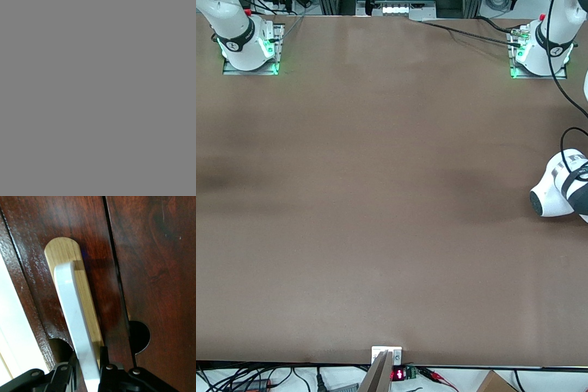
(1) How far is the white loop handle at (76, 330) from where the picture was taken? No need to be exact.
Solution: 12 cm
(2) Guess how far the point at (108, 242) is from the lens. No need to be exact.
Solution: 14 cm
(3) Give me the depth of the point at (123, 361). No need to be exact.
Solution: 18 cm
